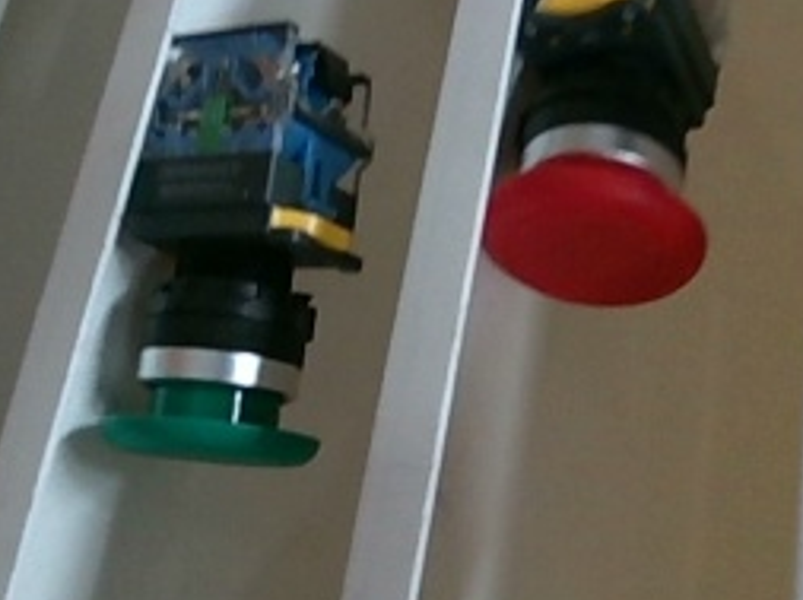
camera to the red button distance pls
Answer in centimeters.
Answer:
20.3 centimeters
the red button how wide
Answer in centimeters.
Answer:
3.6 centimeters
